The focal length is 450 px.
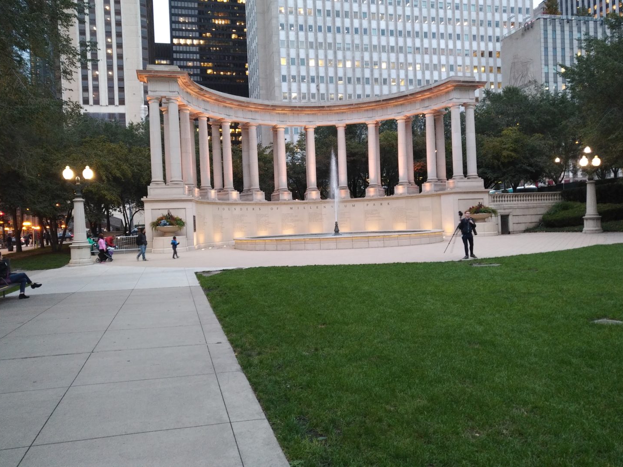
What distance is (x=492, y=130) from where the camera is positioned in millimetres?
55317

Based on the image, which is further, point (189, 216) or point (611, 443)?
point (189, 216)

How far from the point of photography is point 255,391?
5.63 metres

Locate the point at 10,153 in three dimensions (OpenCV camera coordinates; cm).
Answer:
(-1631, -434, 2425)

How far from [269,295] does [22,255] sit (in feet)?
116

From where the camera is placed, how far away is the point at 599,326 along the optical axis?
24.8 ft

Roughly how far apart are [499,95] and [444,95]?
21978mm

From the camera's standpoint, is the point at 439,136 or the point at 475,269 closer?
the point at 475,269

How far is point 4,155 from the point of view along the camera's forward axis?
78.7ft

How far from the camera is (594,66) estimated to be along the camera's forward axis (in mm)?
30126

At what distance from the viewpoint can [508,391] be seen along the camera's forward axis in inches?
202

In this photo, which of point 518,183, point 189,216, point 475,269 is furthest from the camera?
point 518,183

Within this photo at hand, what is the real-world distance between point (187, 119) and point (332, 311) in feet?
97.7

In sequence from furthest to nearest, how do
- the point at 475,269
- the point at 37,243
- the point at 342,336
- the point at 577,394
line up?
the point at 37,243 → the point at 475,269 → the point at 342,336 → the point at 577,394

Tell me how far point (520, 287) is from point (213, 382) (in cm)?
834

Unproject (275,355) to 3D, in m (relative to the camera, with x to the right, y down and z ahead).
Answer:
(-0.54, 1.85, 6.84)

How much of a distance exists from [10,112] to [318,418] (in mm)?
14224

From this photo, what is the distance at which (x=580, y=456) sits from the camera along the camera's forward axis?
3851 mm

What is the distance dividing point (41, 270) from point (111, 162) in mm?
14878

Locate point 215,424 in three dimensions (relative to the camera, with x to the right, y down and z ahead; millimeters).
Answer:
(-1010, 2008, 4740)

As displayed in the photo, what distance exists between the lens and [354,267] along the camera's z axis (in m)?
16.8

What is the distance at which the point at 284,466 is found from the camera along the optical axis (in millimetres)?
3913

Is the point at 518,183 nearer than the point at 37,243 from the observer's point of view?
Yes
